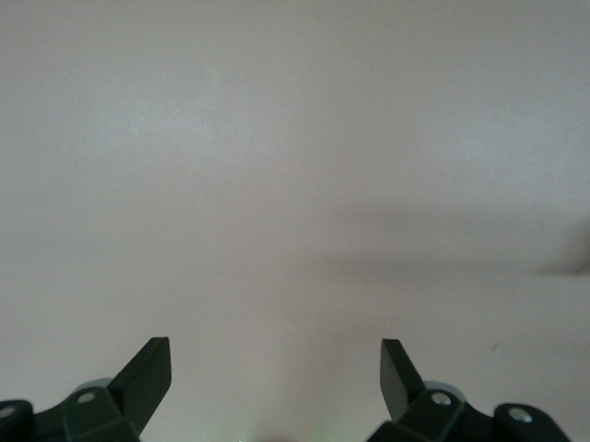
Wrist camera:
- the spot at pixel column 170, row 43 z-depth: 0.567 m
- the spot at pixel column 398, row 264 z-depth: 0.632 m
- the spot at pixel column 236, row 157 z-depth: 0.599 m
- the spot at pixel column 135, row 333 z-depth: 0.658 m
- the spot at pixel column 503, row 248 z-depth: 0.625 m
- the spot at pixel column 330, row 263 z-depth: 0.632 m
